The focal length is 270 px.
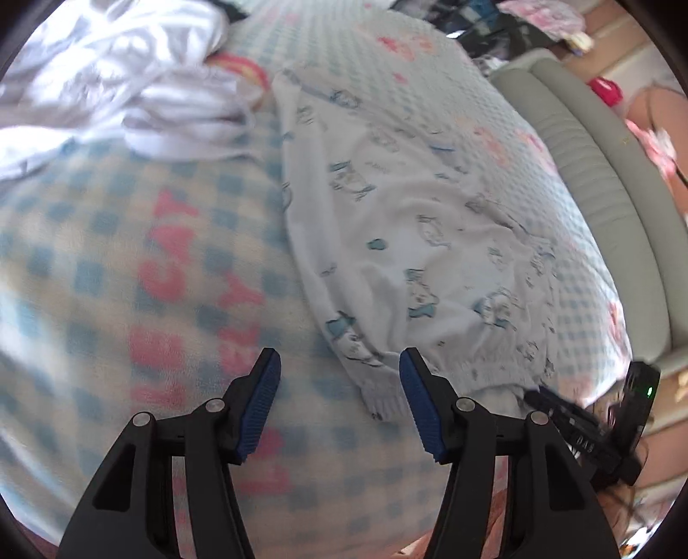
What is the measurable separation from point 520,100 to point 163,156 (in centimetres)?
143.6

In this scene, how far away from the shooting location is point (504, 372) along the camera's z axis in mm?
193

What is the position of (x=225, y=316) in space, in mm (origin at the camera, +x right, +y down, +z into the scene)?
(-52, 14, 115)

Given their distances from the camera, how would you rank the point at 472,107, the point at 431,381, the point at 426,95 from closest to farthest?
the point at 431,381 → the point at 426,95 → the point at 472,107

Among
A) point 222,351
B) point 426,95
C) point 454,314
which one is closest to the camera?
point 222,351

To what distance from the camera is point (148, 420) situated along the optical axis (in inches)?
2.39

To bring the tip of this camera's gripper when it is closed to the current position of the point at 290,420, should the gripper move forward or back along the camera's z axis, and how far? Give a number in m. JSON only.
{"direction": "back", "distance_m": 0.020}

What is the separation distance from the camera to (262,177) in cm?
15.7

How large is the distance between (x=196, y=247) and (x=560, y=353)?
451 mm

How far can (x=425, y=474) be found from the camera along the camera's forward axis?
13.7 centimetres

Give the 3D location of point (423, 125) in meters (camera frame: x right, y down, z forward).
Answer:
(0.122, -0.226, 0.314)

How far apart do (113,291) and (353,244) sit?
0.445 feet

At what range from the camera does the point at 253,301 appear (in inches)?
4.98

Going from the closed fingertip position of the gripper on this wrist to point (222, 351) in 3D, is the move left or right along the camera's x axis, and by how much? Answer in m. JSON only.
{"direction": "left", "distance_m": 0.051}

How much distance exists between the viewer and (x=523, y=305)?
0.252 meters

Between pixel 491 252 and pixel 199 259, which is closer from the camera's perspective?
pixel 199 259

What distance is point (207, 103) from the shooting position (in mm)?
139

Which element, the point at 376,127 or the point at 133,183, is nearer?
the point at 133,183

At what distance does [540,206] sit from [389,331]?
1.784 feet

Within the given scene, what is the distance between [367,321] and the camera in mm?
141

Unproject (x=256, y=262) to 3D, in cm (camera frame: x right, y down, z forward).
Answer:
(-4.3, -1.2, 13.4)

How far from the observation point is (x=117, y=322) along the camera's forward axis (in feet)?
0.267

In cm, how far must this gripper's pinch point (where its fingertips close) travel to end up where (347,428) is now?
4.1

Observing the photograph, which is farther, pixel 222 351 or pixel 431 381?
pixel 222 351

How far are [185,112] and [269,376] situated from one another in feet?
0.573

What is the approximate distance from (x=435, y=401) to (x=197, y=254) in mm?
119

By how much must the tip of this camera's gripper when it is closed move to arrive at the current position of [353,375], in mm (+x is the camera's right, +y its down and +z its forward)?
(9, 14, 6)
